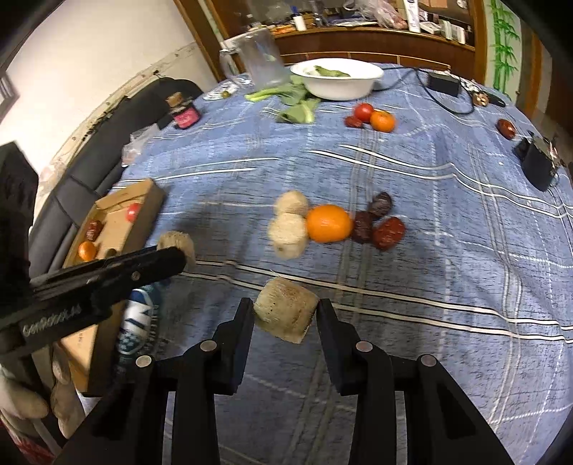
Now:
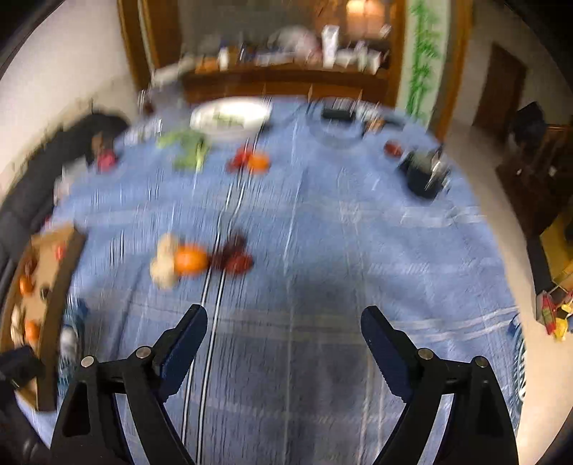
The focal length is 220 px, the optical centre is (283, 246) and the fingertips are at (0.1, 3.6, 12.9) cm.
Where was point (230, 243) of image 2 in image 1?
[373, 206]
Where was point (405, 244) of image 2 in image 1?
[533, 233]
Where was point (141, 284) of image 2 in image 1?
[250, 250]
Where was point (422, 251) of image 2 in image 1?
[545, 243]
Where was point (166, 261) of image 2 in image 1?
[293, 222]
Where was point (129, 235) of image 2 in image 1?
[229, 192]
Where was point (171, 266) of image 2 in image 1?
[301, 228]
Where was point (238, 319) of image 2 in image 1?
[388, 297]
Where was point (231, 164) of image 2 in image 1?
[350, 120]
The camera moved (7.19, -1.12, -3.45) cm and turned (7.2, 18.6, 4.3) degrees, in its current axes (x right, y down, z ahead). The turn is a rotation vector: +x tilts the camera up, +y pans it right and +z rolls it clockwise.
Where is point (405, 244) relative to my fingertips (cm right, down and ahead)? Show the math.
Same point in image 1: (533, 233)
Lens distortion: too large to triangulate
Depth ≈ 22.6 cm
Right of the camera ≈ 14.1 cm
Down from the camera ≈ -0.2 cm
Offset = (right, down, depth) - fingertips = (14.1, -0.2, 22.6) - (0.1, 3.6, 12.9) = (14.0, -3.8, 9.7) cm
Is that point where the fingertips would close? no
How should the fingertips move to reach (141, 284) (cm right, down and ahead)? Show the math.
Same point in image 1: (250, 250)
Lens distortion: too large to triangulate
Depth ≈ 21.1 cm
Right of the camera ≈ -16.1 cm
Down from the camera ≈ 4.4 cm
Offset = (right, down, depth) - fingertips = (-16.1, 4.4, 21.1) - (0.1, 3.6, 12.9) = (-16.2, 0.8, 8.2) cm
Is that point where the fingertips would close? no
